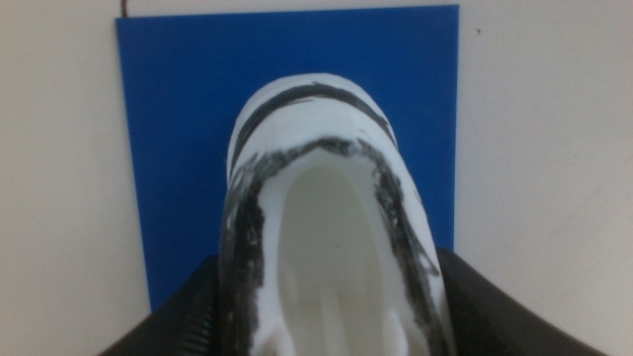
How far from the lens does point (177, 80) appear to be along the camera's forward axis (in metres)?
0.147

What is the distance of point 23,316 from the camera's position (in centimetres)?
16.3

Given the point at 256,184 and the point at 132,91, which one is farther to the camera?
the point at 132,91

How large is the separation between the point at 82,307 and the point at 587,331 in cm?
18.1

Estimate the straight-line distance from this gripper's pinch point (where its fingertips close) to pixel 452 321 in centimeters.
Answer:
3.2

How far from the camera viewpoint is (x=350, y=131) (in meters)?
0.097

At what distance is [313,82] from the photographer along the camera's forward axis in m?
0.145

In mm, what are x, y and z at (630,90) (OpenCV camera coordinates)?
(104, -29, 149)

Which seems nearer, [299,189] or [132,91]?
[299,189]

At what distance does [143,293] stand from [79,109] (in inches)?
2.64

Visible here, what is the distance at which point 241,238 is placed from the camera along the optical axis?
0.317 ft

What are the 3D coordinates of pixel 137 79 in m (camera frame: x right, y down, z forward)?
(-0.059, -0.032, 0.148)

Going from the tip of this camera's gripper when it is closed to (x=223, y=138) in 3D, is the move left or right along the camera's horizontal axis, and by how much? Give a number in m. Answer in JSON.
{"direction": "left", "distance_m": 0.035}

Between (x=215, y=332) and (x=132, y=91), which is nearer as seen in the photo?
(x=215, y=332)

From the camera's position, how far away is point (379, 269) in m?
0.098

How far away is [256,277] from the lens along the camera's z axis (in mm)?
96

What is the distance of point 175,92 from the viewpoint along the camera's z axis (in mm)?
148

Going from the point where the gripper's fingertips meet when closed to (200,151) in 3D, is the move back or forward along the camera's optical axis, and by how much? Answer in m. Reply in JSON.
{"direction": "forward", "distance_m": 0.031}

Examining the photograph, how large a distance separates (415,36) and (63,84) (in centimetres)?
11.6

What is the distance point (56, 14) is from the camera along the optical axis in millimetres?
146

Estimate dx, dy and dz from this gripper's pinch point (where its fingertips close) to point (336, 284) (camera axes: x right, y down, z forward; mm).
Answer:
(1, -7, -16)

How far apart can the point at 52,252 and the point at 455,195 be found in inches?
5.57

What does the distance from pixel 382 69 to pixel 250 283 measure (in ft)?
0.274

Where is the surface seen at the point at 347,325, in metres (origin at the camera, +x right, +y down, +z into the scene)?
(0.007, 0.033, 0.100)
